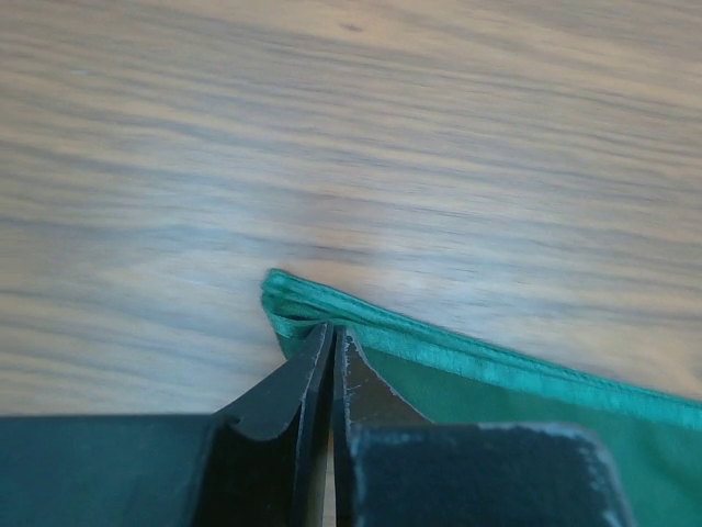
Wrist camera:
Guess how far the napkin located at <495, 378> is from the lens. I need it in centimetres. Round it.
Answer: 16 cm.
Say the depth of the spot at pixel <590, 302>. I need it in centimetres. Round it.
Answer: 16 cm.
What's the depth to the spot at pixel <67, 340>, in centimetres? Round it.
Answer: 15 cm.
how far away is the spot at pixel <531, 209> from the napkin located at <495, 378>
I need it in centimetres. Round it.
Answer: 6 cm.
